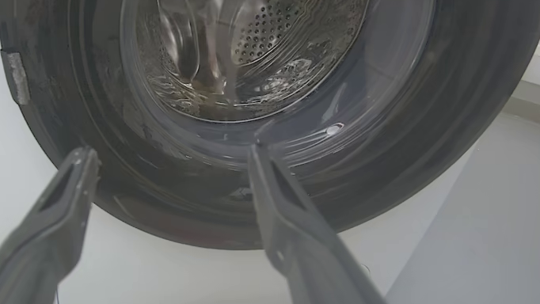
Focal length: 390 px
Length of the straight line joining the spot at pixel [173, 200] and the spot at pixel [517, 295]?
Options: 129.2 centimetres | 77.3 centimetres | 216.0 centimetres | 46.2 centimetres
77.3 centimetres
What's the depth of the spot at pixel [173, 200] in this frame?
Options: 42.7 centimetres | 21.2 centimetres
42.7 centimetres
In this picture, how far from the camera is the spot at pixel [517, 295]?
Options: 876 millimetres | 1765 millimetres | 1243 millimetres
876 millimetres
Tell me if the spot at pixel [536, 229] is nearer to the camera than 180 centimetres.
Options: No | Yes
Yes
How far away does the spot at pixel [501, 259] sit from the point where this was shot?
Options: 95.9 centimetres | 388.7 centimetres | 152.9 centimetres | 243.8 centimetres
95.9 centimetres
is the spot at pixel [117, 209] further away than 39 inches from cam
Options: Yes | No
No
